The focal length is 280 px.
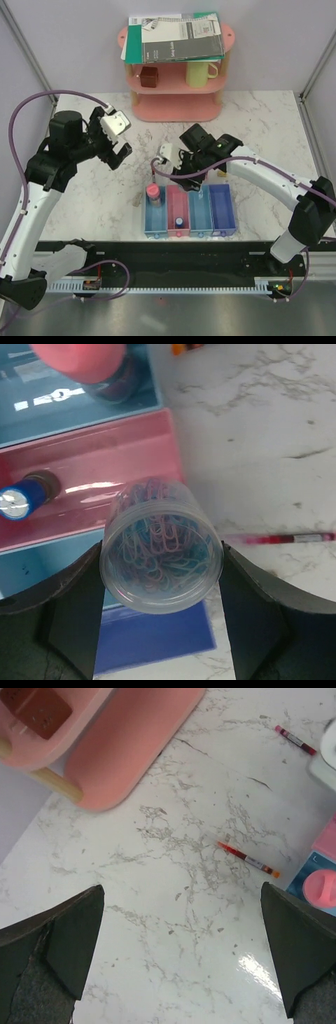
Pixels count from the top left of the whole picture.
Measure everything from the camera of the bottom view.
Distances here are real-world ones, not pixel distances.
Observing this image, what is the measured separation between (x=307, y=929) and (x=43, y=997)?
0.09 meters

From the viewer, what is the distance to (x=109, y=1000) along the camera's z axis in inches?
19.06

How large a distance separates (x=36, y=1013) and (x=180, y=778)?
0.49 meters

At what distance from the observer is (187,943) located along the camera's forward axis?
17.86 inches

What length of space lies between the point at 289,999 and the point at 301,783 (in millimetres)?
413

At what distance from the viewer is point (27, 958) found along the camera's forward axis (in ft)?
0.26

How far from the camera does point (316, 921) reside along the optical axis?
3.54 inches

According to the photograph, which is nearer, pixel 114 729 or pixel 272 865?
pixel 272 865

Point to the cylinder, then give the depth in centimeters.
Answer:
[325, 888], 27.4 centimeters

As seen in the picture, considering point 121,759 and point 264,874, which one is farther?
point 121,759

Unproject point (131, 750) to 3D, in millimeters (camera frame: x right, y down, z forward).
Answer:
(-73, -210, 552)

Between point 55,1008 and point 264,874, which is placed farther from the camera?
point 264,874

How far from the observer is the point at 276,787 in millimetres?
453

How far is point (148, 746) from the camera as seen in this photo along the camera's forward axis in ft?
1.77

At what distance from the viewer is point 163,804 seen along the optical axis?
20.75 inches

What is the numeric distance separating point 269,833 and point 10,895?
22.10 inches

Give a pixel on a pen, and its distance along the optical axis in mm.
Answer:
(250, 858), 437 mm

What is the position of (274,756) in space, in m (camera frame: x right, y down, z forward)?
(0.184, -0.172, 0.465)

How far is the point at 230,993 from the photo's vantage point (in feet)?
1.35
